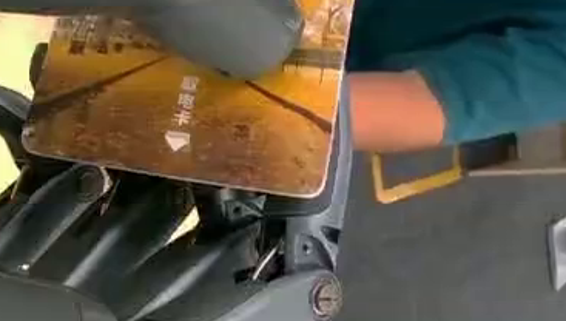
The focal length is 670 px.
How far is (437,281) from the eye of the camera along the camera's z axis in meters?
2.288

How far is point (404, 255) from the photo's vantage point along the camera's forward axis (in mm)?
2135

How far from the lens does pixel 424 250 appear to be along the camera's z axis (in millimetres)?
2242

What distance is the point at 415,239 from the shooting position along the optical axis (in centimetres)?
219.9

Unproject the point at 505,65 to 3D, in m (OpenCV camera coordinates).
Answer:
(0.195, -0.083, 0.585)

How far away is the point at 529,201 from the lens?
2.973m

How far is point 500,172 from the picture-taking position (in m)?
2.562

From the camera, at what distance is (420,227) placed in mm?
2229

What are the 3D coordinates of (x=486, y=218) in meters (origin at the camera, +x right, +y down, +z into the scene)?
(0.801, 0.228, 2.627)

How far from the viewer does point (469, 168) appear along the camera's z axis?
2.488 metres
